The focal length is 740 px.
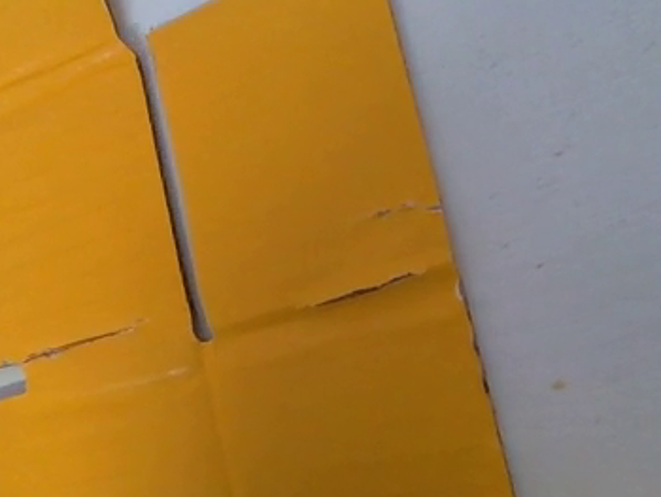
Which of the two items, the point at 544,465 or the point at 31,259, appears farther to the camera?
the point at 31,259

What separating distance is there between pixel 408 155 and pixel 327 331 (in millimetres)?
24

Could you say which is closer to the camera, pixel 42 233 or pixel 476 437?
pixel 476 437

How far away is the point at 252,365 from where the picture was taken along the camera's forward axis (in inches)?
3.88

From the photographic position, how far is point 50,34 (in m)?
0.112

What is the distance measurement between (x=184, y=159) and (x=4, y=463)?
58mm

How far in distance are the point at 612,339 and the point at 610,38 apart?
3.4 centimetres

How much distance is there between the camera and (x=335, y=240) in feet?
0.312

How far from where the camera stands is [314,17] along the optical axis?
99mm

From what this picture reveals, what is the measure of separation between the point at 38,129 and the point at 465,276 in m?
0.068

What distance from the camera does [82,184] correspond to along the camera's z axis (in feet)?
0.358

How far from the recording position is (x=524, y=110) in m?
0.092

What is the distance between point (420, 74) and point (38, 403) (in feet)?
0.245

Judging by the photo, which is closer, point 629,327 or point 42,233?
point 629,327

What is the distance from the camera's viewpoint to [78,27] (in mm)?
110

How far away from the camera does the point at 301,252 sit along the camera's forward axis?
3.80 inches

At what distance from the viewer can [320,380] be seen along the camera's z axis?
0.311 ft

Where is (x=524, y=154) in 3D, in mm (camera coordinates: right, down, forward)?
(23, -11, 91)

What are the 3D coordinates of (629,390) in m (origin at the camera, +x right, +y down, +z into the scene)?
(0.034, 0.016, 0.085)

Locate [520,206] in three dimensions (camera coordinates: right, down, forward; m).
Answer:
(0.023, -0.005, 0.091)

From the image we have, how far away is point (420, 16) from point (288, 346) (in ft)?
0.150
